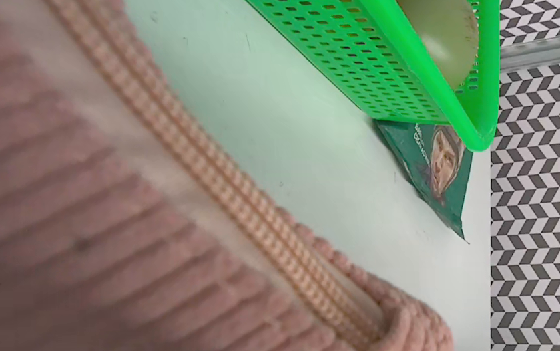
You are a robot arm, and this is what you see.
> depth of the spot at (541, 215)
Maybe 0.709 meters.
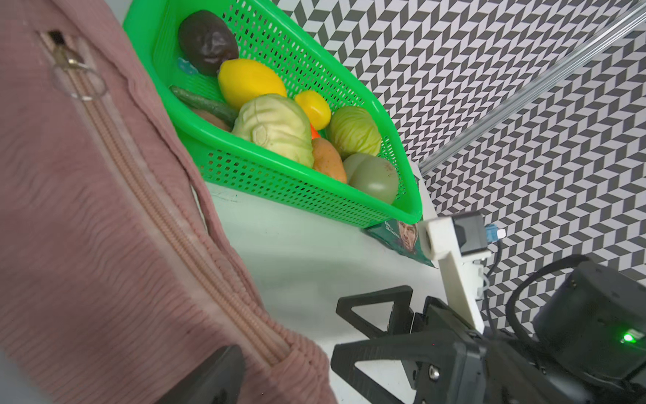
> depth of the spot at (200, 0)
Maybe 0.303 meters.
